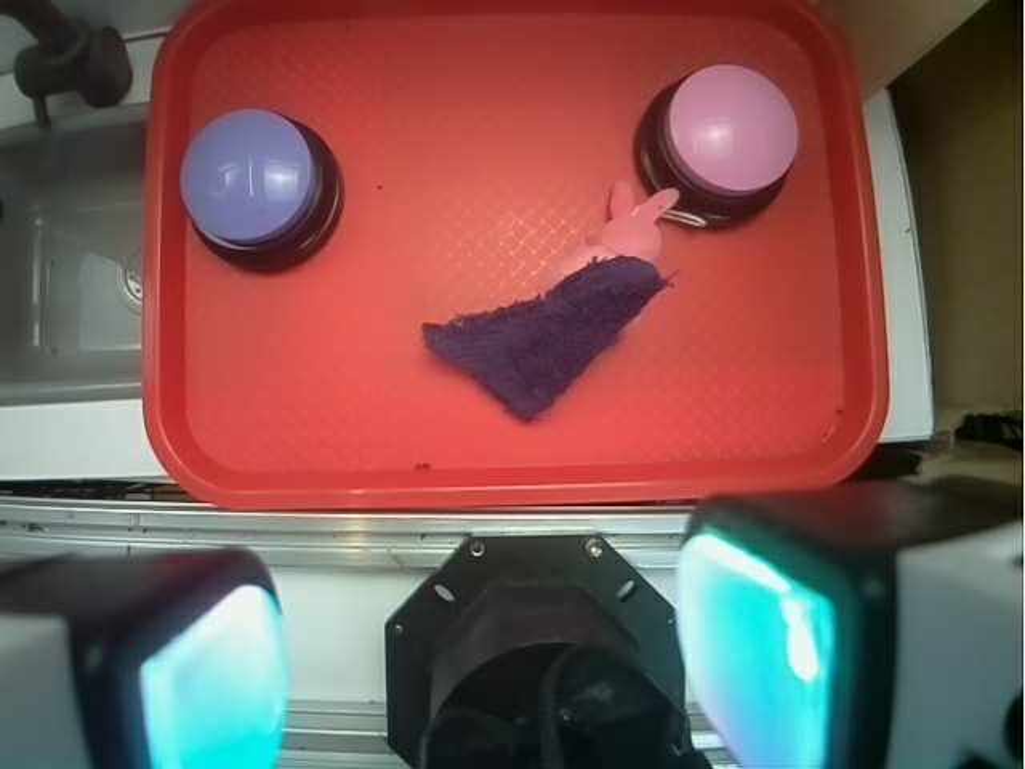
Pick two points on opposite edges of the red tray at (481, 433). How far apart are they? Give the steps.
True size ≈ 41.9 cm
Opposite edges: (146, 254), (878, 254)
Size in pixels = 878 − 146 = 732 px
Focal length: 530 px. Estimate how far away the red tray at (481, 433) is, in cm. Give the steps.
Depth = focal length × true size ÷ size in pixels = 530 × 41.9 ÷ 732 = 30.3 cm
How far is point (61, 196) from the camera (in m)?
0.307
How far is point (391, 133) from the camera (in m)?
0.302
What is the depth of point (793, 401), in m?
0.301
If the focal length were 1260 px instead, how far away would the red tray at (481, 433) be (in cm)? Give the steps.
Depth = focal length × true size ÷ size in pixels = 1260 × 41.9 ÷ 732 = 72.1 cm
